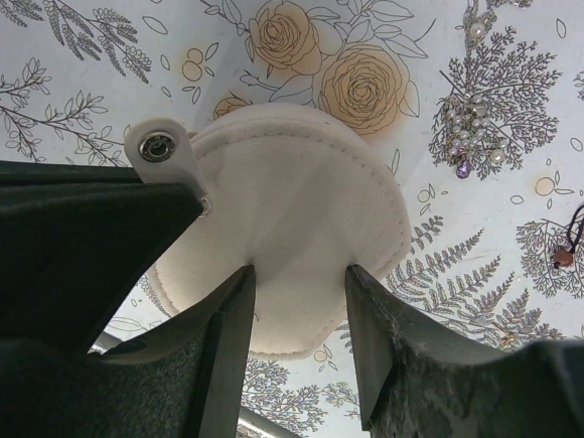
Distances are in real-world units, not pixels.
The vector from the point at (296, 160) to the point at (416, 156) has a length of 3 in.
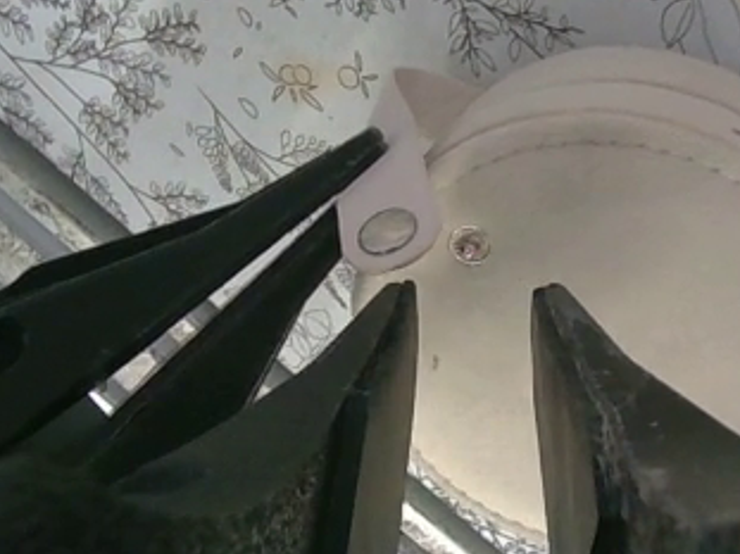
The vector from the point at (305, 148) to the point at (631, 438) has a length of 7 in.
